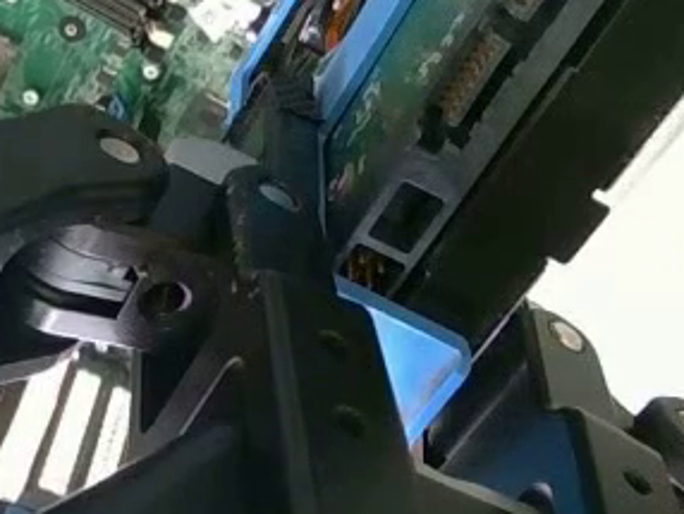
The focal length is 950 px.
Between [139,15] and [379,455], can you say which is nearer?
[379,455]

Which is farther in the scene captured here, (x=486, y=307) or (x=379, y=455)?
(x=486, y=307)

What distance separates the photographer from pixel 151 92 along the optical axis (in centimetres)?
42.4

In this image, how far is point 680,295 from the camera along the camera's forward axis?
1.671ft

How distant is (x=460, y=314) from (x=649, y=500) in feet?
0.125

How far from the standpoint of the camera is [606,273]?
501 millimetres

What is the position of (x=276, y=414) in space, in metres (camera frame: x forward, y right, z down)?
(0.079, -0.005, 0.013)

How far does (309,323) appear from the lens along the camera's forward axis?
9.2 cm

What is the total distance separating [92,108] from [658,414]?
0.079 m

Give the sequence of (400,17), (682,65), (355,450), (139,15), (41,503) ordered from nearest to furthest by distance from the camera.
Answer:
(355,450)
(682,65)
(400,17)
(139,15)
(41,503)

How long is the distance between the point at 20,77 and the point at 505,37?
0.357m

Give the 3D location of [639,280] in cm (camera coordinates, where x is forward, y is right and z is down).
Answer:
(50.4, 15.6, 1.2)

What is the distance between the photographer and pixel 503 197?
115 mm

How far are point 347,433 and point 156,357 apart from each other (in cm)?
3.7

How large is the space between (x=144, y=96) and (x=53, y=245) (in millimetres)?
335

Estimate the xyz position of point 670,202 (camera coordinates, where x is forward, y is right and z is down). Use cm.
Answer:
(47.8, 16.3, -2.8)

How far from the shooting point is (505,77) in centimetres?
10.9

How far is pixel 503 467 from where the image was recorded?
0.112m

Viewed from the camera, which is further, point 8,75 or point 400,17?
point 8,75

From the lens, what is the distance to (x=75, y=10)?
40.4cm

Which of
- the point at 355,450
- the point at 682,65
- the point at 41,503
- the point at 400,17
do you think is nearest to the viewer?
the point at 355,450

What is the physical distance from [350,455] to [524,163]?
0.159 feet

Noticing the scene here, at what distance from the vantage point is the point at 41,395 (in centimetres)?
47.8
